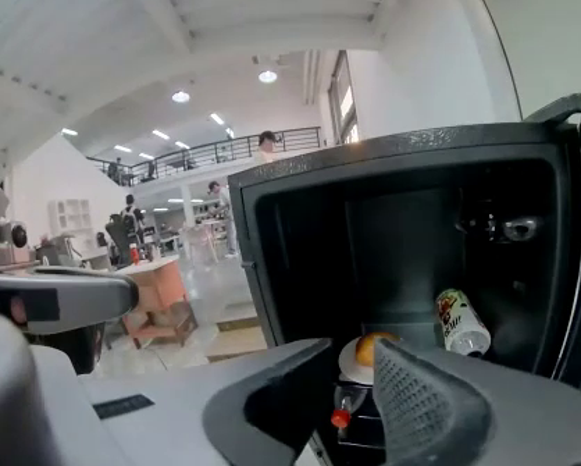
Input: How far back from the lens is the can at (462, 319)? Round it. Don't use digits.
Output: Twelve inches.
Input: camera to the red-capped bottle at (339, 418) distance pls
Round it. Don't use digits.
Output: Twelve inches.
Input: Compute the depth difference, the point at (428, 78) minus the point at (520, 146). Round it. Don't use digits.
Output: Forty-two inches.
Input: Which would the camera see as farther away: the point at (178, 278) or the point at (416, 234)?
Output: The point at (178, 278).
